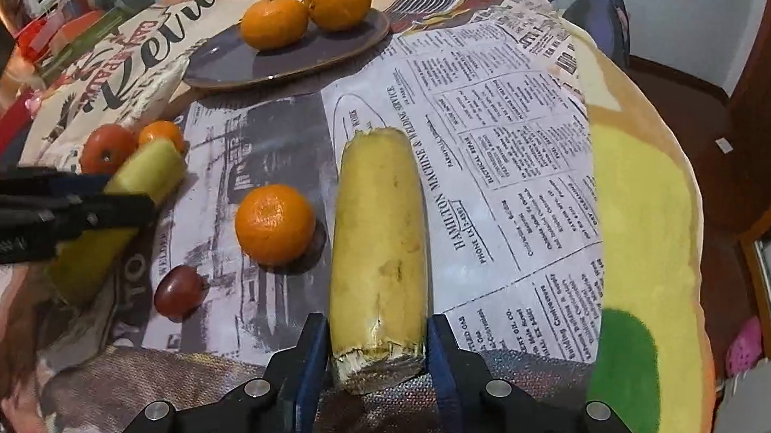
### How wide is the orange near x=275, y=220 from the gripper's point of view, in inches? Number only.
1.4

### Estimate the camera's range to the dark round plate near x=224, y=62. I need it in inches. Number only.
10.5

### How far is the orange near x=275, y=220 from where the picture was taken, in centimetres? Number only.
14.0

